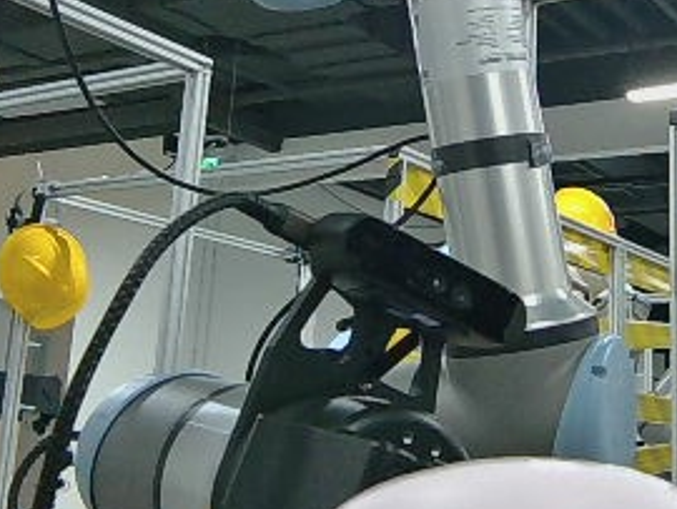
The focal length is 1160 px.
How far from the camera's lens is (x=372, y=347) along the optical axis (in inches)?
20.01

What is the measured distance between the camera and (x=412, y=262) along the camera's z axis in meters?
0.484

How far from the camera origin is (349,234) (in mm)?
470

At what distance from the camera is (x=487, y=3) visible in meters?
0.812

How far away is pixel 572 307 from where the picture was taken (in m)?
0.797

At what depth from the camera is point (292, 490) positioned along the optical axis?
1.458 ft

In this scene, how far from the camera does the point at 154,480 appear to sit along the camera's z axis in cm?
53.9

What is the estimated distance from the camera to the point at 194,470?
1.688 feet
